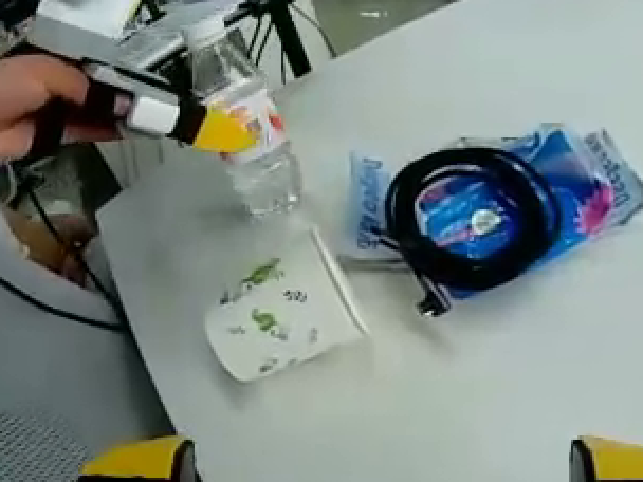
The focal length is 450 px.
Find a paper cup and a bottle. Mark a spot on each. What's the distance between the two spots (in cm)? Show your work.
Paper cup: at (290, 309), depth: about 22.8 cm
Bottle: at (229, 83), depth: about 29.5 cm
Offset in the image plane: about 16.1 cm
Depth offset = 29.5 - 22.8 = 6.7 cm
Straight-line distance = sqrt(offset in the image plane^2 + depth offset^2) = sqrt(16.1^2 + 6.7^2) = 17.4 cm
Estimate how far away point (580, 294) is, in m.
0.24
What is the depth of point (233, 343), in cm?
23.2
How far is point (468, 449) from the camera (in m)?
0.20
